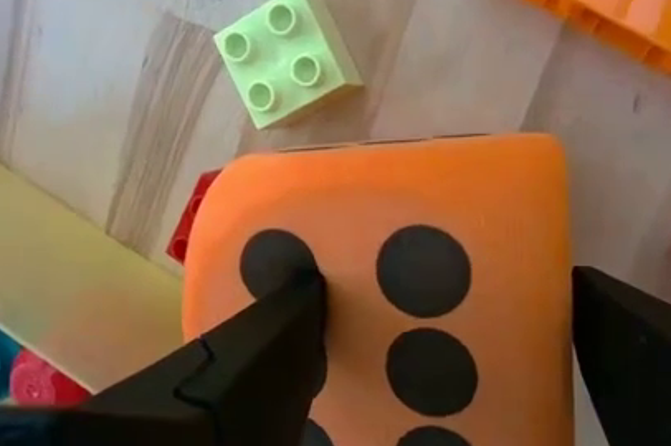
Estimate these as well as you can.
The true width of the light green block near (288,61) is 1.2 inches.
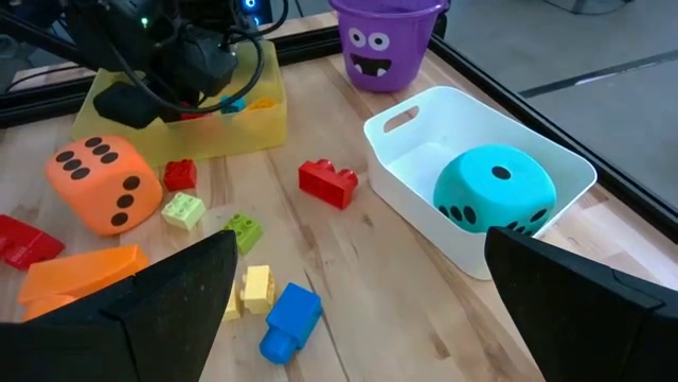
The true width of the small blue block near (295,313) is 1.5 inches.
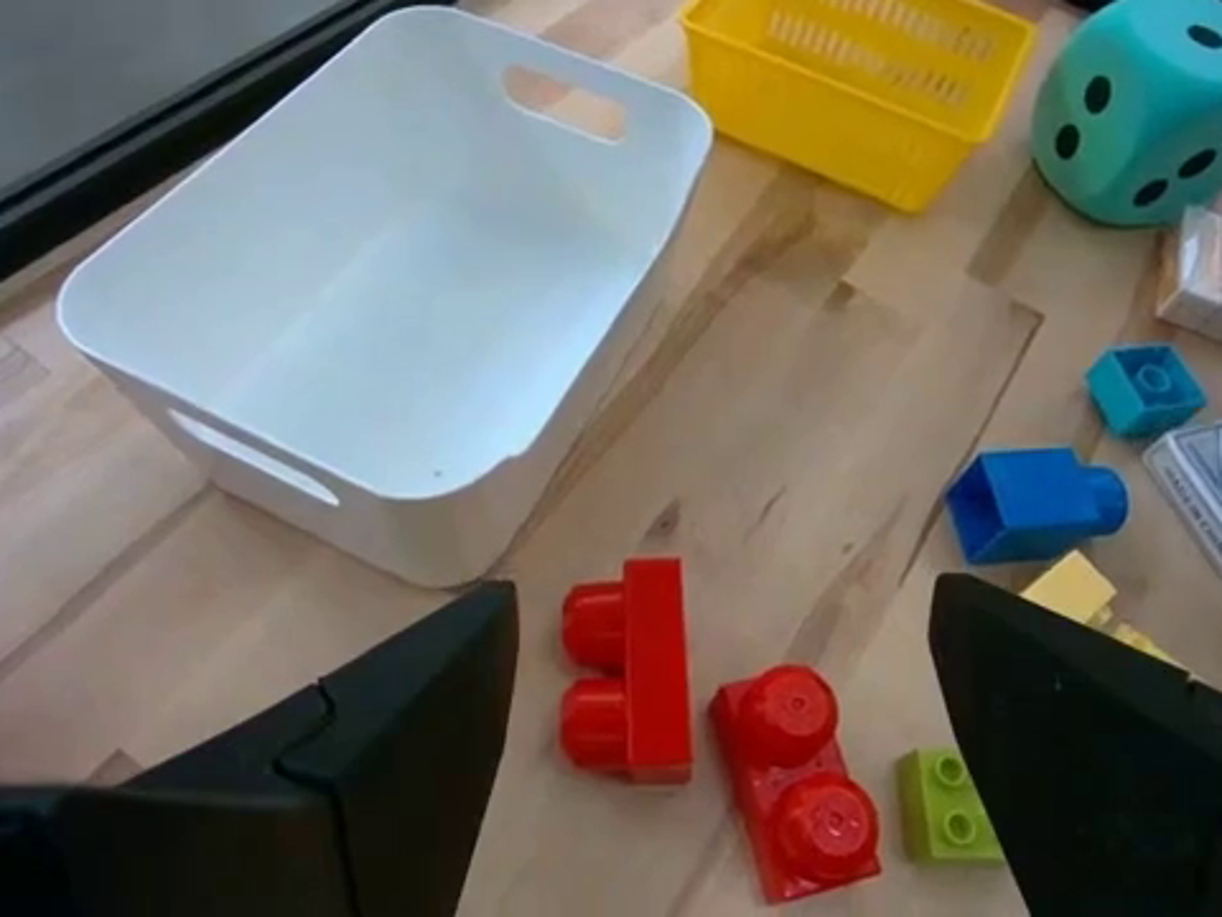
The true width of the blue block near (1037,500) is 1.6 inches.
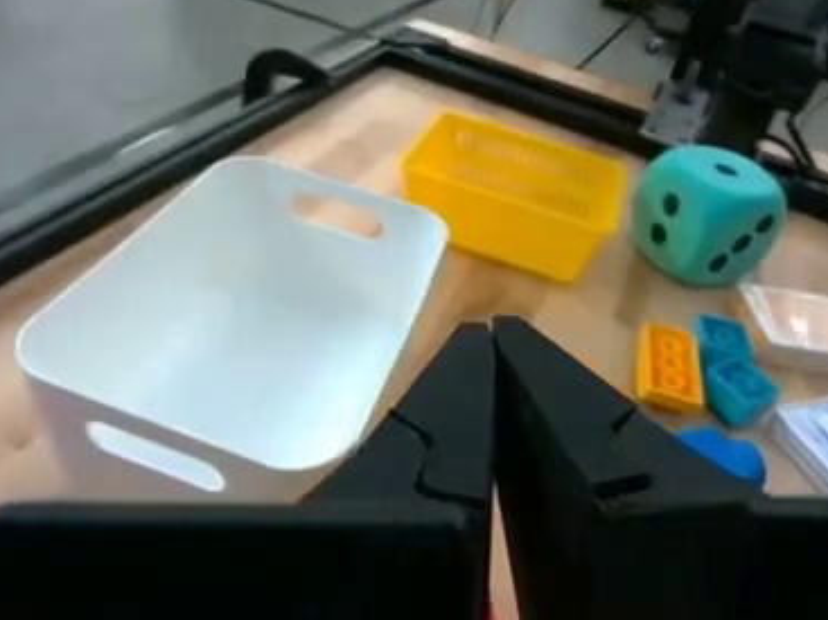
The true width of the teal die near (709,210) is 4.1 inches.
